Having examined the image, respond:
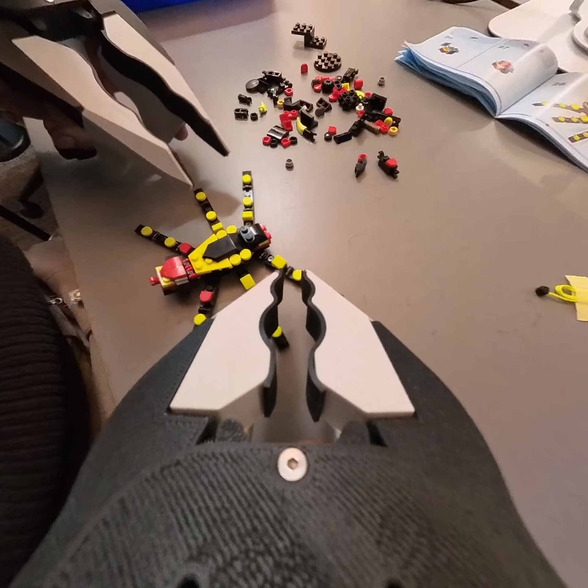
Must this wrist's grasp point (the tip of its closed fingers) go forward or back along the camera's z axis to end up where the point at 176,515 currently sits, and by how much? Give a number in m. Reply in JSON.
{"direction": "back", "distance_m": 0.110}

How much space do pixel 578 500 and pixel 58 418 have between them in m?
0.300

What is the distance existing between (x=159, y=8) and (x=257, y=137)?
0.305m

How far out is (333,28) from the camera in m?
0.317

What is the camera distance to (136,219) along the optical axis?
8.40 inches

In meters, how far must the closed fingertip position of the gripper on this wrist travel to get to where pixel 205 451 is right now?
0.113

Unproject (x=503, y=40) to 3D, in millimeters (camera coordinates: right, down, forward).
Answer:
(232, -281, 273)

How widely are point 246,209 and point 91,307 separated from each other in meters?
0.140

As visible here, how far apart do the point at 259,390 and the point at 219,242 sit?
13.2 centimetres

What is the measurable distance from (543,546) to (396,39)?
0.476m

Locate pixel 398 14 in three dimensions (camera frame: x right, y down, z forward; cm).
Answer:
(13.7, -36.7, 32.4)

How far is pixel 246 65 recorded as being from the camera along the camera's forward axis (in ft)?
0.959

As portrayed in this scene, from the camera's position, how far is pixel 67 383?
0.531ft

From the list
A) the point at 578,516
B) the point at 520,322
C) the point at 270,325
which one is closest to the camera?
the point at 270,325

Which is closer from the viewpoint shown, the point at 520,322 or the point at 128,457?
the point at 128,457

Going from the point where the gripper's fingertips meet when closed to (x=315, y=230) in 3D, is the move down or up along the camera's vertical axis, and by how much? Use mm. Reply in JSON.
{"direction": "up", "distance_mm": 38}

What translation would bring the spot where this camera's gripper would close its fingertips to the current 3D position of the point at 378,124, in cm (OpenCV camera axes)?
(8.3, -15.2, 9.0)

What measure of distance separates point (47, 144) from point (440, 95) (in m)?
0.411

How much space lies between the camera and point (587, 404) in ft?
0.493

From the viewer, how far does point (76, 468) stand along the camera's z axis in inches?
5.97

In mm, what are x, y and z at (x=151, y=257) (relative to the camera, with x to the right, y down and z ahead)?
(-115, -29, 199)

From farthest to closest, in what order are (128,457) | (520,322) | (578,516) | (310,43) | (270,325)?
(310,43) > (520,322) > (578,516) > (270,325) > (128,457)

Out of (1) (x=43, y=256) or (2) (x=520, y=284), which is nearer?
(2) (x=520, y=284)

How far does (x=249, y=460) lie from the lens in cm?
5.0

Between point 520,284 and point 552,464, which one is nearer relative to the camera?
point 552,464

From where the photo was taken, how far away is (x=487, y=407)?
15.2 centimetres

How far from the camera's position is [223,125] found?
0.837 ft
